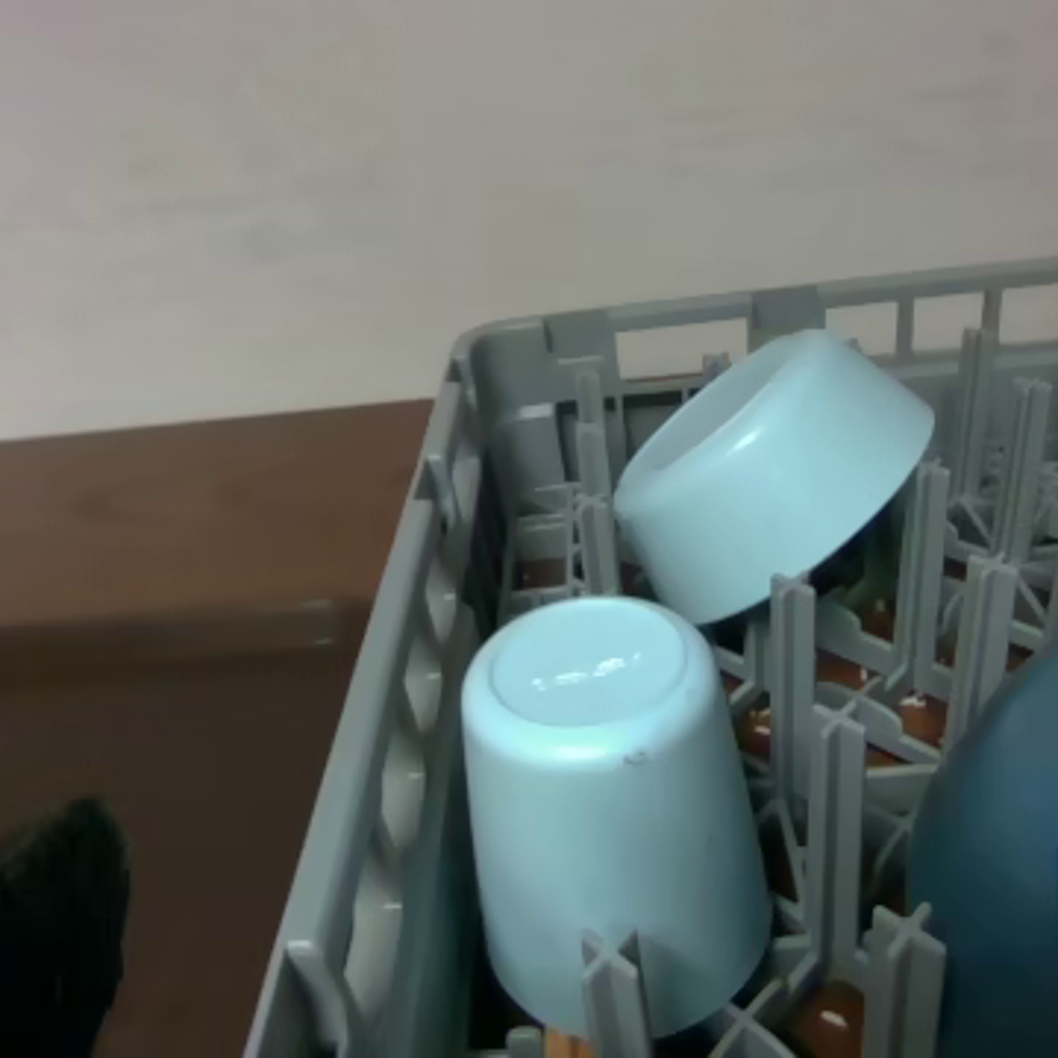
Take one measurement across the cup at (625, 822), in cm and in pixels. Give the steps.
Actual size: about 6.4 cm
Edges: (475, 853), (749, 798)
Size in the image = sqrt((749 - 475)^2 + (853 - 798)^2) = 279 px
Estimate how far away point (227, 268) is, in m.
0.59
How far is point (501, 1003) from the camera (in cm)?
24.1
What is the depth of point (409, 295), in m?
0.59
